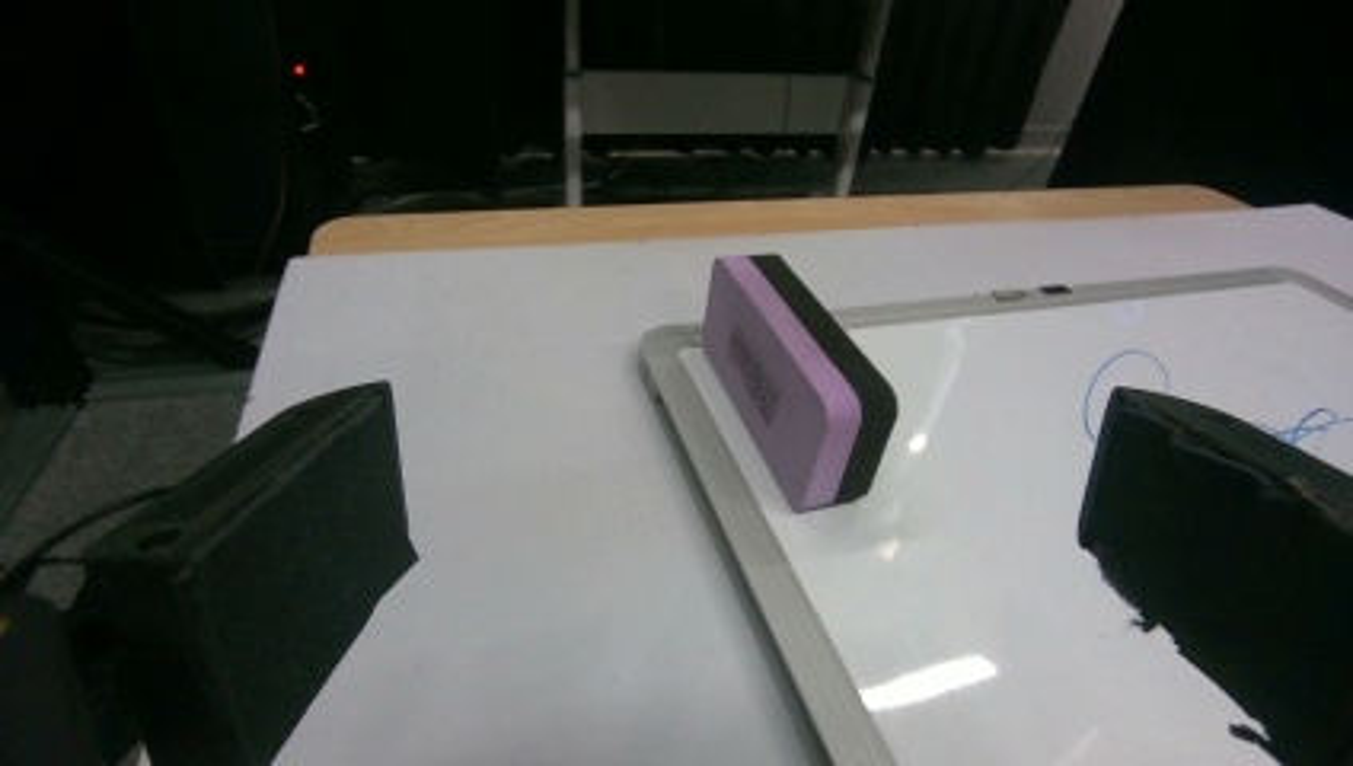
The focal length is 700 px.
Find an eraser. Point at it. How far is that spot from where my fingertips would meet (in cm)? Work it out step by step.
Where the fingertips would meet: pixel (735, 429), depth ≈ 11.4 cm
Eraser: pixel (808, 390), depth ≈ 23.0 cm
Forward = object depth - fingertip depth = 23.0 - 11.4 = 11.6 cm
Right of the fingertips ≈ 3.4 cm
Down from the fingertips ≈ -0.5 cm
Total distance = sqrt(forward^2 + right^2 + down^2) = sqrt(11.6^2 + 3.4^2 + (-0.5)^2) = 12.1 cm
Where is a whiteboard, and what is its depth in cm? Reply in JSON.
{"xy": [971, 659], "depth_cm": 21.1}
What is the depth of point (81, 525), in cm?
96.0
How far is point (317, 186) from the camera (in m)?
1.390
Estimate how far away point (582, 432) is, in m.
0.290
